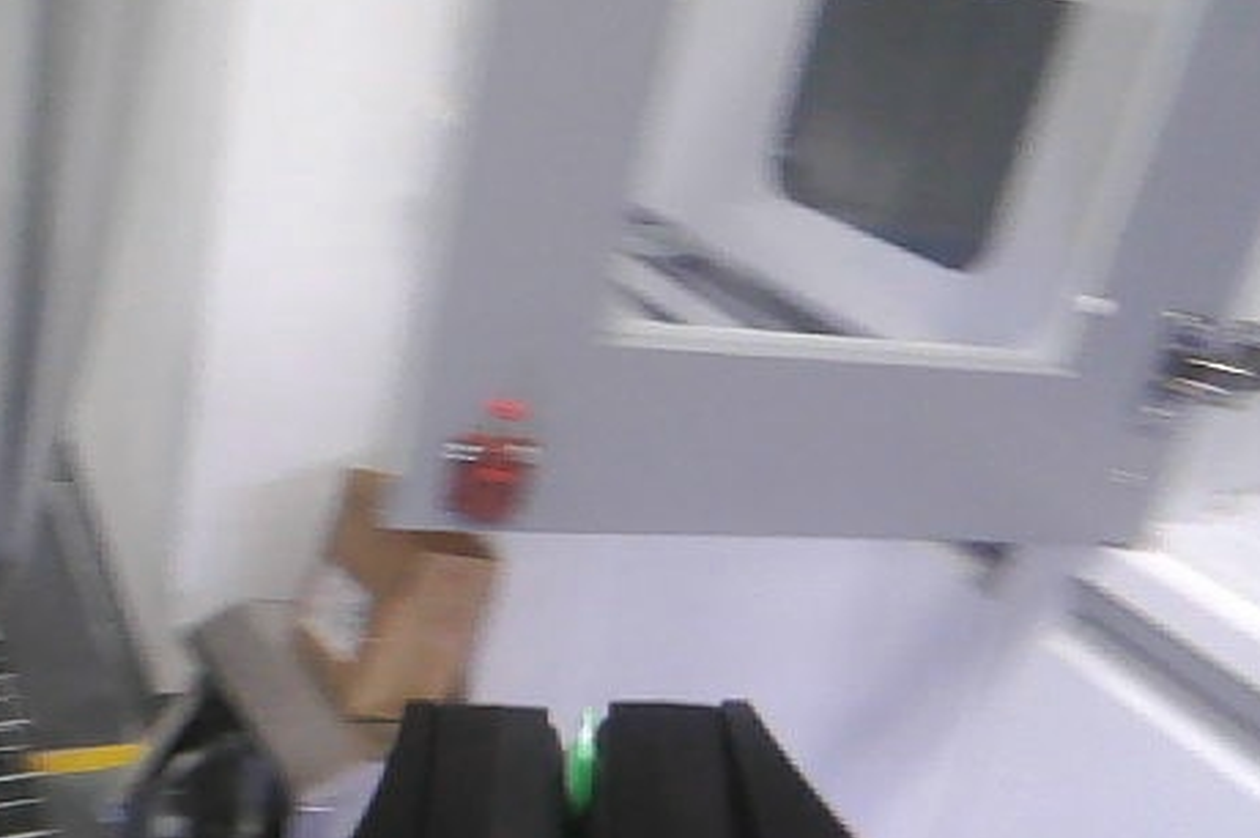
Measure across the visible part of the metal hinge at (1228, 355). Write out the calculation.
Physical size: about 4.6 cm
Edges: (1228, 321), (1228, 406)
Apparent size = 406 - 321 = 85 px
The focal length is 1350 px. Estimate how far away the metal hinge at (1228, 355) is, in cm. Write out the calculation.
Distance = focal length * physical size / apparent size = 1350 * 4.6 / 85 = 73.1 cm
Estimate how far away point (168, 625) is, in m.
1.771
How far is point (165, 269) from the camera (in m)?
1.694
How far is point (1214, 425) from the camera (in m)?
0.771
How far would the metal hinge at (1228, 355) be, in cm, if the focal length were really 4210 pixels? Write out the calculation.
Distance = focal length * physical size / apparent size = 4210 * 4.6 / 85 = 227.8 cm
